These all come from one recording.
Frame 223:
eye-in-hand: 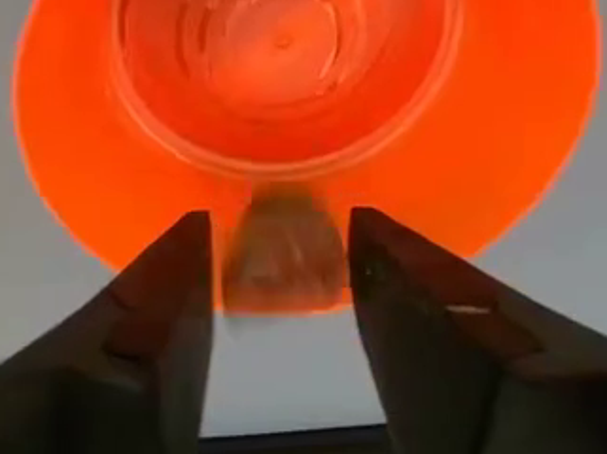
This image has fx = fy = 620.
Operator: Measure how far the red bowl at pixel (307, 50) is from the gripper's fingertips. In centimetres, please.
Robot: Measured from the fingertips, the red bowl at pixel (307, 50) is 7.0 centimetres away.
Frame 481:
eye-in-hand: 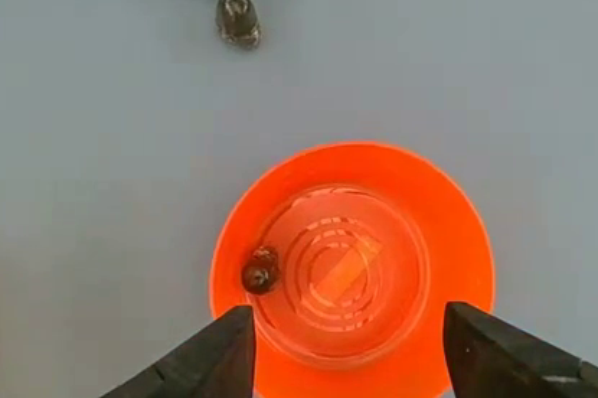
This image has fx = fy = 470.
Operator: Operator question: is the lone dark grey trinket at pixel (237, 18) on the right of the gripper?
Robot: No
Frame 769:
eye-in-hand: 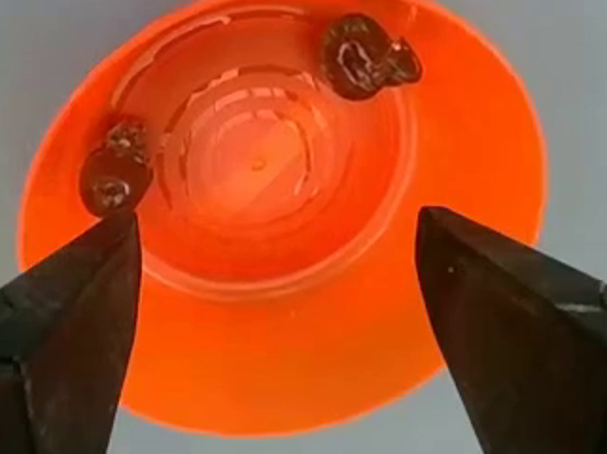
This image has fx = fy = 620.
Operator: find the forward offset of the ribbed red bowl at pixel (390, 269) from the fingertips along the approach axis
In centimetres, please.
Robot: Projected onto the approach axis, the distance from the fingertips to the ribbed red bowl at pixel (390, 269) comes to 6.0 centimetres.
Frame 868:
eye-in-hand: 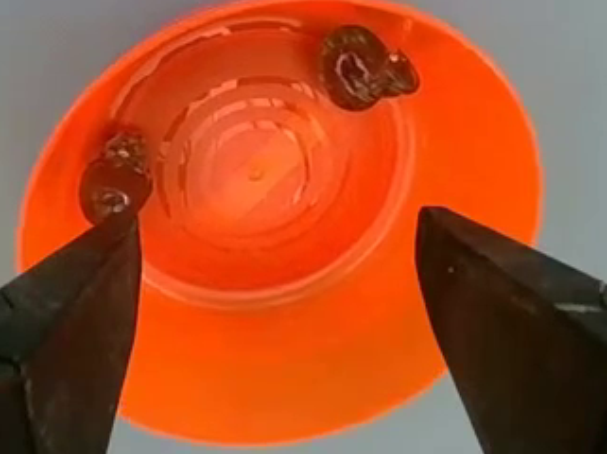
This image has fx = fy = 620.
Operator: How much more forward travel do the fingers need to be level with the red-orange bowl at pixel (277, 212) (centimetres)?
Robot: Depth-wise, along the approach, the red-orange bowl at pixel (277, 212) lies in front of the fingers by 6.6 centimetres.
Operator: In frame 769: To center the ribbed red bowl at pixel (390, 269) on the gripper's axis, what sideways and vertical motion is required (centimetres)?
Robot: To point right at the ribbed red bowl at pixel (390, 269), I need to shift 4.0 centimetres to the right and 4.3 centimetres down.
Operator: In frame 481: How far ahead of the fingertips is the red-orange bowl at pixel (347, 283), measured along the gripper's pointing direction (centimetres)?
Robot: Counting only the direction the gripper points, the red-orange bowl at pixel (347, 283) is ahead of the jaw tips by 11.6 centimetres.
